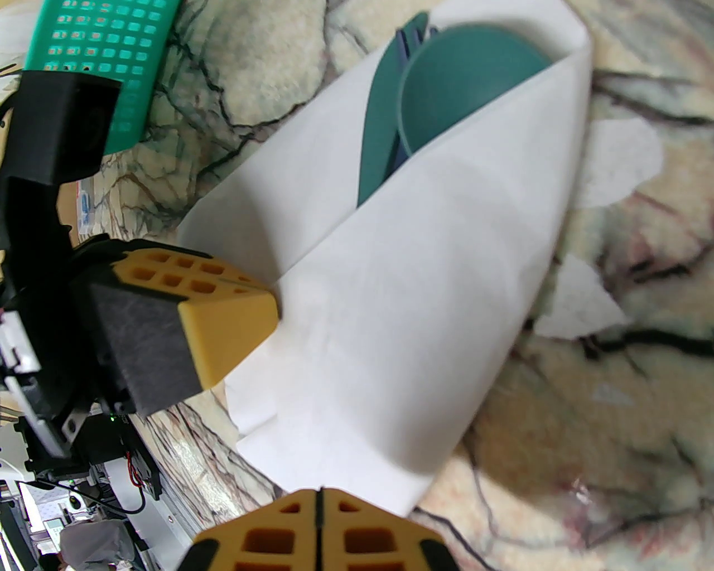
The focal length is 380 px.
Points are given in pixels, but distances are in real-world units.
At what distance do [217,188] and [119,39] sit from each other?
14.6 centimetres

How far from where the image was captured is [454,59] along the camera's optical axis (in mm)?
67

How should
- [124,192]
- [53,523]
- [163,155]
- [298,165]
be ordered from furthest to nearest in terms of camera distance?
[53,523] > [124,192] > [163,155] > [298,165]

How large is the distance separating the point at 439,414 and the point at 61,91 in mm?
155

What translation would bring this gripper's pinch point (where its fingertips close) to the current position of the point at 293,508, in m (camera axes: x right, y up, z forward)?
(-0.009, -0.001, -0.015)

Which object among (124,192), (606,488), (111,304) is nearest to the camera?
(606,488)

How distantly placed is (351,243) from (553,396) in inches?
2.81

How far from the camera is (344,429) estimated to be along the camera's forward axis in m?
0.121

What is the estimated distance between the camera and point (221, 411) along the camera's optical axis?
199 mm

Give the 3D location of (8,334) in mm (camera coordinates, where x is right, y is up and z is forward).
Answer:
(-104, -15, 88)

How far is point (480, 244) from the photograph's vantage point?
3.13 inches

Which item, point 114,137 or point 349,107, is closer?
point 349,107

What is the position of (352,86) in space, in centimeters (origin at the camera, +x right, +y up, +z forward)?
(1.0, 6.6, 10.9)

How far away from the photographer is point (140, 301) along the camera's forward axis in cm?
11.0

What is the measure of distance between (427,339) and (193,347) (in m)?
0.074

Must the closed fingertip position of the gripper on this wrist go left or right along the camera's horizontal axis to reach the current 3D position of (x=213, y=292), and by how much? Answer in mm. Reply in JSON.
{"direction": "left", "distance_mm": 40}

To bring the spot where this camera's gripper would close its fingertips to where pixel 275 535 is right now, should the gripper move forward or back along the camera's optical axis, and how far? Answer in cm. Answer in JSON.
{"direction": "back", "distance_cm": 2.3}

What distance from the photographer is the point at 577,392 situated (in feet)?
0.241

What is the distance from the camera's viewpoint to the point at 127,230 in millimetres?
281

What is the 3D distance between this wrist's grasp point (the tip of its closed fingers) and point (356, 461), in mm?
32

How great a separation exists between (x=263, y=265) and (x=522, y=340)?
3.99 inches

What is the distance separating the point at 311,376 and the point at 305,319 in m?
0.021

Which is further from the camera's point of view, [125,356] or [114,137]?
[114,137]

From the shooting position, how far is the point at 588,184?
66 mm

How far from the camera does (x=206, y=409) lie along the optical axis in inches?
8.42

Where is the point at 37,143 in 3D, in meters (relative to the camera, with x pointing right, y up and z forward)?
(-0.098, 0.050, 0.090)

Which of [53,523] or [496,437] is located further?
[53,523]
